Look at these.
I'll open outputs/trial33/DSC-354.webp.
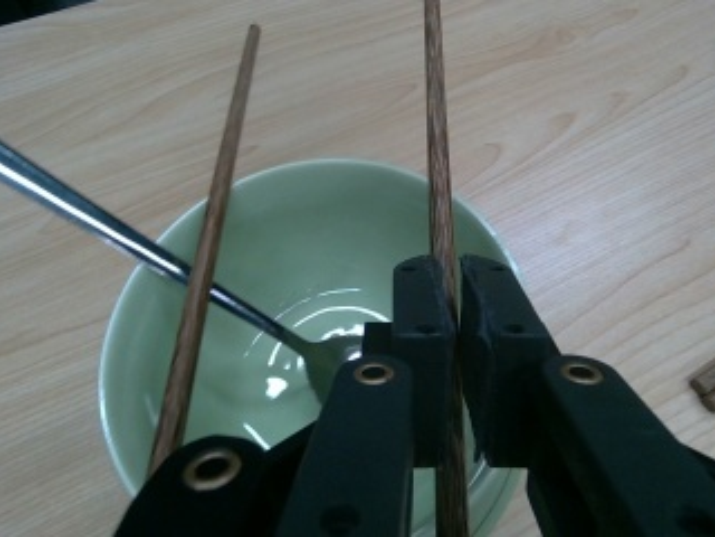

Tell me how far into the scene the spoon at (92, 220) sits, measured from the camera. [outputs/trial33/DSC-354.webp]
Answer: 147 millimetres
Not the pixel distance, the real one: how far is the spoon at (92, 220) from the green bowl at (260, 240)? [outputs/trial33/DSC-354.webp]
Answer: 52 millimetres
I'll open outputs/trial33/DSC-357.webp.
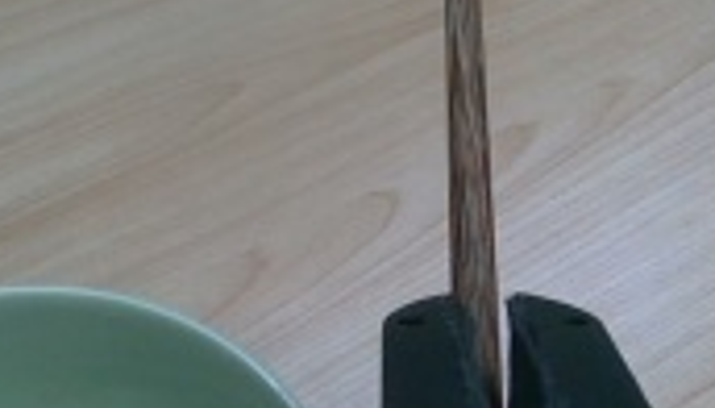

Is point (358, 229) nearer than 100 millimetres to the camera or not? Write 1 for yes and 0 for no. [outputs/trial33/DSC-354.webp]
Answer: 0
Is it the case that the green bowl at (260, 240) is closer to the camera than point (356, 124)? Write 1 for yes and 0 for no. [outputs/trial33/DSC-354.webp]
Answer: 1
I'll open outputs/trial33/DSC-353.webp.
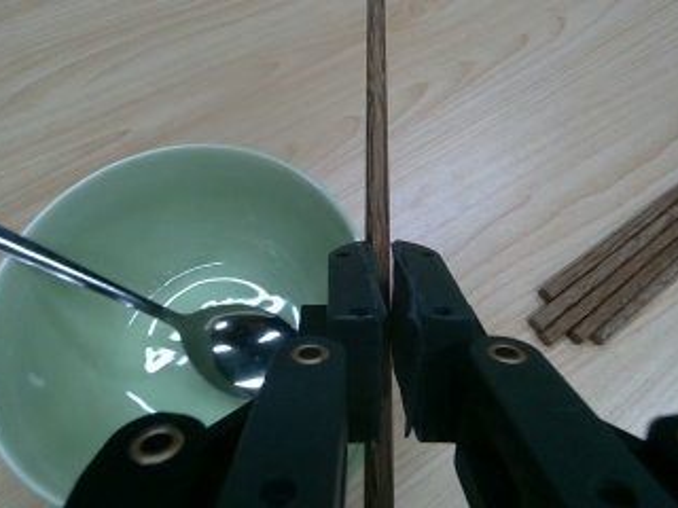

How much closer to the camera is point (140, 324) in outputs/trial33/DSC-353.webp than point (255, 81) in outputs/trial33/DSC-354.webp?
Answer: 99 millimetres
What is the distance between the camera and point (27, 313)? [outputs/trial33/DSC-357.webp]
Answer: 163 millimetres
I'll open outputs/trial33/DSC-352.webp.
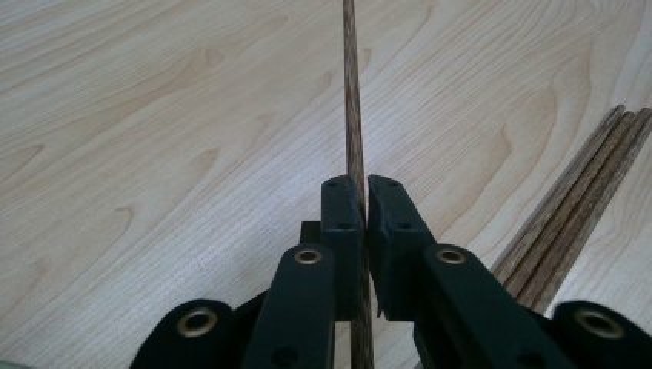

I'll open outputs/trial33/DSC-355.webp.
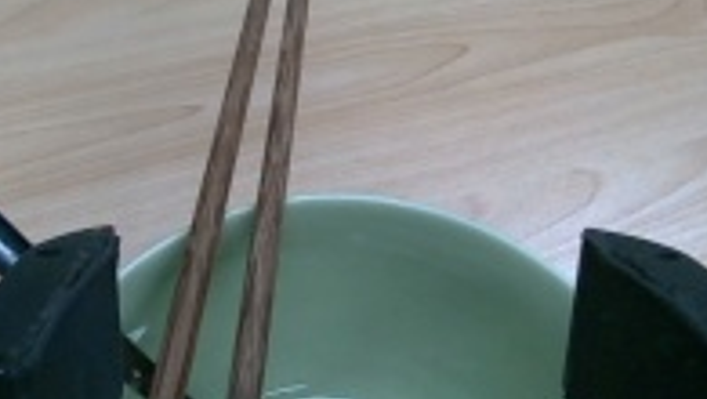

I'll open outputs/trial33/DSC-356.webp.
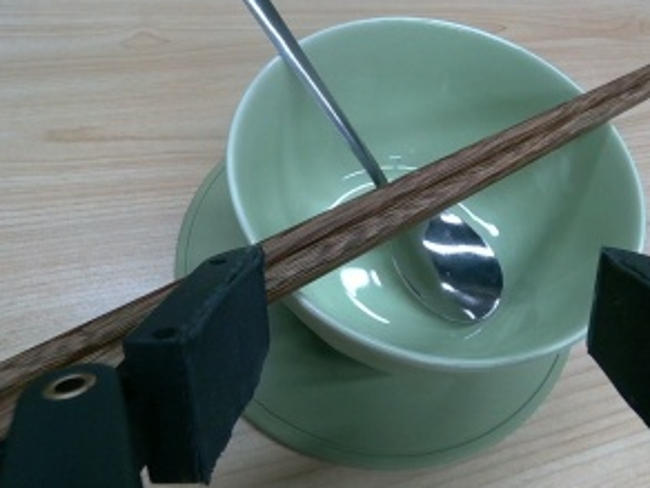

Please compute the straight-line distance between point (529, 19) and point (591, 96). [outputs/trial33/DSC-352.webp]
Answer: 73 millimetres
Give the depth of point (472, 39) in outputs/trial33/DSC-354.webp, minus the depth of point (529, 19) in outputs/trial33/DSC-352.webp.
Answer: 62 millimetres
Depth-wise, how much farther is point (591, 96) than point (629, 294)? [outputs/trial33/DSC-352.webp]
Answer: 52 millimetres
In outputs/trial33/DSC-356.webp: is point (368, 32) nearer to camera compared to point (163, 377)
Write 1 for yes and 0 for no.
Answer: 0
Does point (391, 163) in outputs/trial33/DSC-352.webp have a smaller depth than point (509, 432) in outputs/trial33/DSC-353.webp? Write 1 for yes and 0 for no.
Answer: 0
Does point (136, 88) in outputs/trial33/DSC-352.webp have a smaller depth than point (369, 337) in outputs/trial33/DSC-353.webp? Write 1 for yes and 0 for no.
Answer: 0
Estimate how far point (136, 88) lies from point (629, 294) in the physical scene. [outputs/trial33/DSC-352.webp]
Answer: 278 millimetres
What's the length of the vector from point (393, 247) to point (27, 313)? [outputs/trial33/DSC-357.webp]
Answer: 113 millimetres
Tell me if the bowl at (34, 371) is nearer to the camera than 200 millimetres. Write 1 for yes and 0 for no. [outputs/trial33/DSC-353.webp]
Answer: 1
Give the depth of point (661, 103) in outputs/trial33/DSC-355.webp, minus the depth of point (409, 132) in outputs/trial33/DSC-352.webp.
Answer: 98 millimetres
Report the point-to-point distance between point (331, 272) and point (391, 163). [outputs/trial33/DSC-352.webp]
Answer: 121 millimetres
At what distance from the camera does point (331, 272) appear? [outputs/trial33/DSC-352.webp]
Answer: 67 millimetres
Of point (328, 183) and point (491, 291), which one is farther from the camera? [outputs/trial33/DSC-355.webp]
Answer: point (328, 183)
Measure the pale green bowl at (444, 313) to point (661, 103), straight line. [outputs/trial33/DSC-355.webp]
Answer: 154 millimetres
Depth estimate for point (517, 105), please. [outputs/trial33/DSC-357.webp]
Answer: 284 millimetres
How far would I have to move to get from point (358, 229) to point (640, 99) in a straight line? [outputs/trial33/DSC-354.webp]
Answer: 198 millimetres
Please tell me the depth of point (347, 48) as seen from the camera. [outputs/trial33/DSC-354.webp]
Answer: 303 millimetres
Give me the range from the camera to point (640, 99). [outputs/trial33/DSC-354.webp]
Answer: 263 millimetres
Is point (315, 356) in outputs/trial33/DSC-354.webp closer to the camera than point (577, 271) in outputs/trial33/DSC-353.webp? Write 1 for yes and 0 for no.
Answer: 1
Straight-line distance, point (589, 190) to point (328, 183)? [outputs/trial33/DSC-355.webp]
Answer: 84 millimetres
